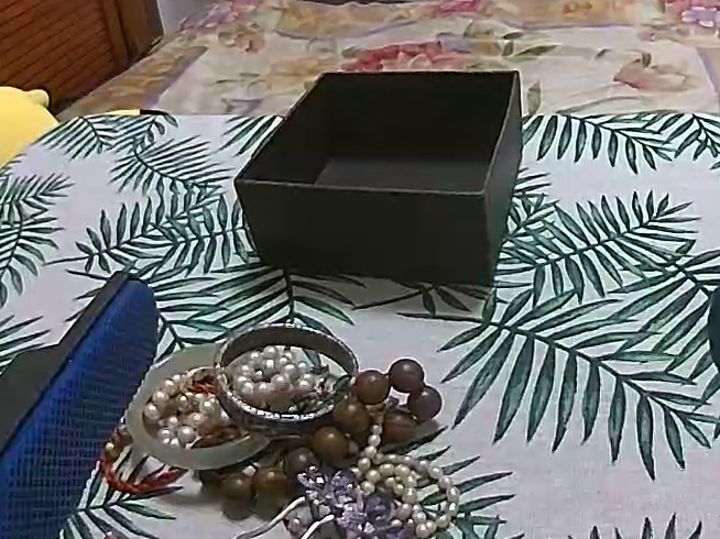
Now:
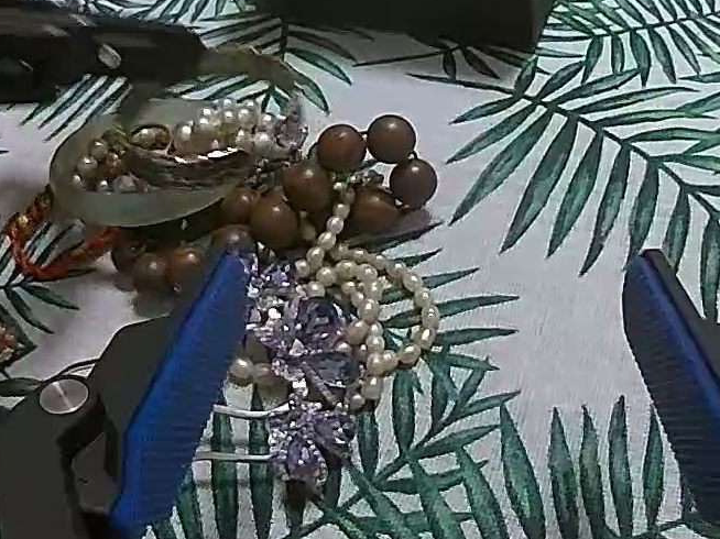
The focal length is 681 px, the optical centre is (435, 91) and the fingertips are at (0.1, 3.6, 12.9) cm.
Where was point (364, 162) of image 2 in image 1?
[388, 394]
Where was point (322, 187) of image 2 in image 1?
[362, 416]
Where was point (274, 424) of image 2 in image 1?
out of view
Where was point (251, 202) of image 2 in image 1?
[310, 432]
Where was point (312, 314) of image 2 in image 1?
[372, 504]
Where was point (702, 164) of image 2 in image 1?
[631, 358]
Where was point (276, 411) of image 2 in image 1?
out of view
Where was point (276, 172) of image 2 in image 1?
[328, 409]
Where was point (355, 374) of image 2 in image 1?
out of view
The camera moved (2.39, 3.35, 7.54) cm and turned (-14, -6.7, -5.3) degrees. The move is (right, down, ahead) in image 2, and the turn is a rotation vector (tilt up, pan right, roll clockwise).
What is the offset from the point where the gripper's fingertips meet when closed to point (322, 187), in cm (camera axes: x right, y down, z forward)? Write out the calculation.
Same point in image 1: (362, 416)
Lens distortion: too large to triangulate
Depth ~ 18.2 cm
Right of the camera = (x - centre x) * depth / focal length = (322 - 435) * 18.2 / 681 = -3.0 cm
Down from the camera = (y - centre y) * depth / focal length = (187 - 91) * 18.2 / 681 = 2.6 cm
Offset = (right, down, depth) - fingertips = (-3.0, 2.6, 18.2) - (0.1, 3.6, 12.9) = (-3.1, -1.0, 5.3) cm
Between the fingers? no
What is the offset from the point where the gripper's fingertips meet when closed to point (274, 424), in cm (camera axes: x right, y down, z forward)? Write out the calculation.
Same point in image 1: out of view, so can't triangulate
Depth ~ 13.7 cm
Right of the camera ~ -3.6 cm
Down from the camera ~ 7.5 cm
Offset = (right, down, depth) - fingertips = (-3.6, 7.5, 13.7) - (0.1, 3.6, 12.9) = (-3.7, 3.9, 0.8) cm
Between the fingers? no
